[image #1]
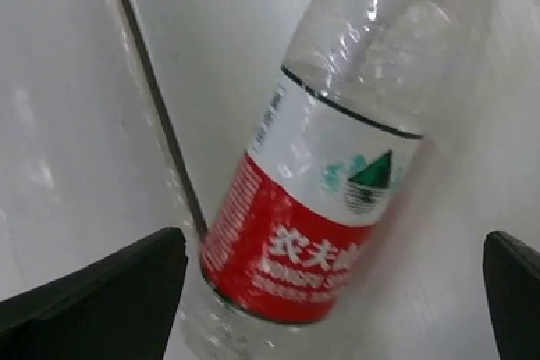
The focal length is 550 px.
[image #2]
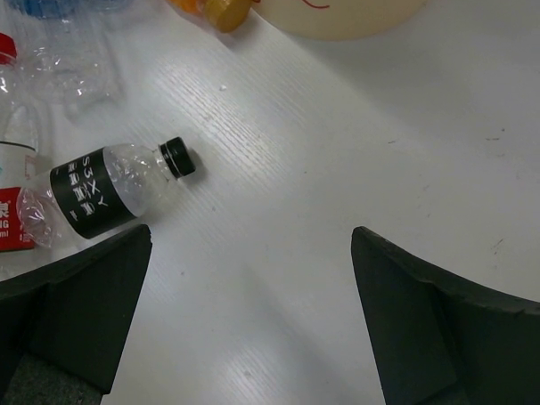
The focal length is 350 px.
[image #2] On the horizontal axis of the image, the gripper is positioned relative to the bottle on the right.
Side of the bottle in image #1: right.
